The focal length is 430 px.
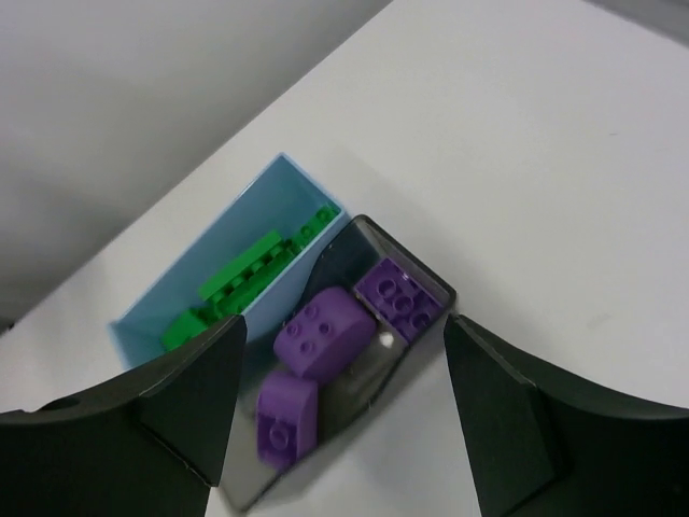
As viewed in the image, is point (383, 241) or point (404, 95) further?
point (404, 95)

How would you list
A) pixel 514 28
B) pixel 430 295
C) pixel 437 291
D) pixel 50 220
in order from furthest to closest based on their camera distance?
pixel 50 220
pixel 514 28
pixel 430 295
pixel 437 291

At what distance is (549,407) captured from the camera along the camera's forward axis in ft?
0.24

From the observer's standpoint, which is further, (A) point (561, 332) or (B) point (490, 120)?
(B) point (490, 120)

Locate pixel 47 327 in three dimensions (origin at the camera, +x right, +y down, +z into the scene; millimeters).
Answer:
(-303, 64, 417)

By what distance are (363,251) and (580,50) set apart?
227 mm

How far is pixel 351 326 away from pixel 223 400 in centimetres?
13.7

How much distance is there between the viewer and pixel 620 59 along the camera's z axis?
0.983 ft

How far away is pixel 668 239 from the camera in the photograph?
0.804ft

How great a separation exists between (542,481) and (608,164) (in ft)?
0.86

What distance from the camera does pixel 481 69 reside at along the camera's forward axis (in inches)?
13.45

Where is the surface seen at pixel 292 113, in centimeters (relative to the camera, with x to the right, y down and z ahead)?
(-5.7, -14.4, 40.4)

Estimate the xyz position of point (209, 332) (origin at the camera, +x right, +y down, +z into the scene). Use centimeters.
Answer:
(-4.2, 2.0, 12.4)

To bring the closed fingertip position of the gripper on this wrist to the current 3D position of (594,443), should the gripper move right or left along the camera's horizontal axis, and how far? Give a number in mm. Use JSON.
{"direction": "right", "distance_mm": 37}

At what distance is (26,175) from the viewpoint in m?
0.44

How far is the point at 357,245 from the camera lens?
10.66 inches

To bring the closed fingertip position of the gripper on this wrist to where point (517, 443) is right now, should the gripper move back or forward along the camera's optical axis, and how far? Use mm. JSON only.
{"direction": "back", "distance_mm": 62}

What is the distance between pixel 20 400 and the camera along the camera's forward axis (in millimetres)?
391

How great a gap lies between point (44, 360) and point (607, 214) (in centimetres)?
49.0

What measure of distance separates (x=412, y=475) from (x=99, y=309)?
32.4 centimetres

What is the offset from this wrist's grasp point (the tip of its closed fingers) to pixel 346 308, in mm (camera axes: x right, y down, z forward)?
(-1, 6, 112)

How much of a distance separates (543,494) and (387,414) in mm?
198

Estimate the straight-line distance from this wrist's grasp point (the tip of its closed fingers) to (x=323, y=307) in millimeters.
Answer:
116

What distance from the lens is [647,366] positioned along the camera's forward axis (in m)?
0.23

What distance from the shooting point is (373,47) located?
15.66 inches

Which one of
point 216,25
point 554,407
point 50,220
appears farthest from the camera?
point 50,220

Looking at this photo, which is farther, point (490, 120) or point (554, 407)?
point (490, 120)
